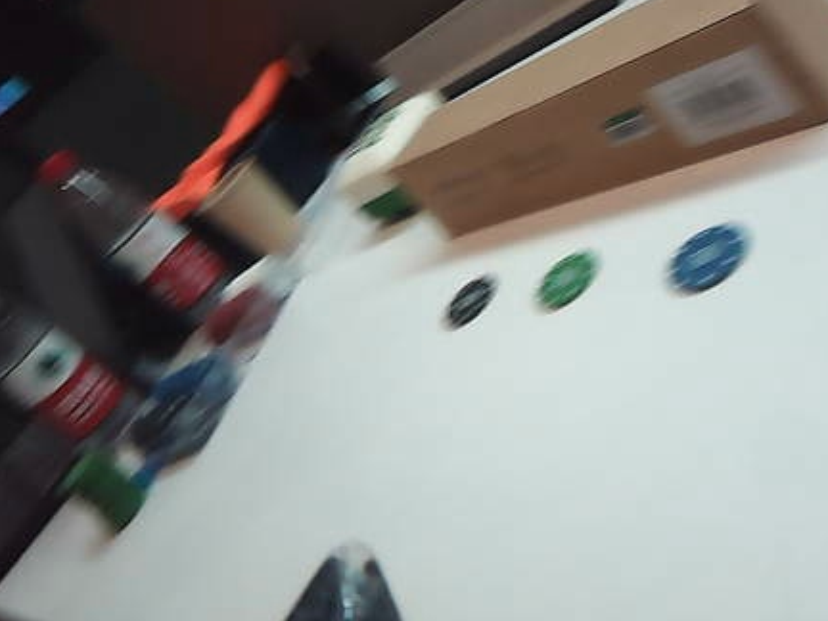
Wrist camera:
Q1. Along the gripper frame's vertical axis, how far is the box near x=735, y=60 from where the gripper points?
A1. The TCP, moving up or down in the end effector's frame to center on the box near x=735, y=60, needs to go 61 mm down.

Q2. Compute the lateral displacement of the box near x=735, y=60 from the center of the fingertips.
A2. Measured sideways from the fingers, the position of the box near x=735, y=60 is 138 mm to the right.

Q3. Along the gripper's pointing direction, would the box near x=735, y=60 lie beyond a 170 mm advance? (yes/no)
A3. Yes.

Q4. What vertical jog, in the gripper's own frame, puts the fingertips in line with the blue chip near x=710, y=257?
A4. For the arm to point straight at the blue chip near x=710, y=257, its up/down shift in the gripper frame is 130 mm down.

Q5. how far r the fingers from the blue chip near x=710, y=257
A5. Distance from the claw tips to the blue chip near x=710, y=257 is estimated at 312 mm.

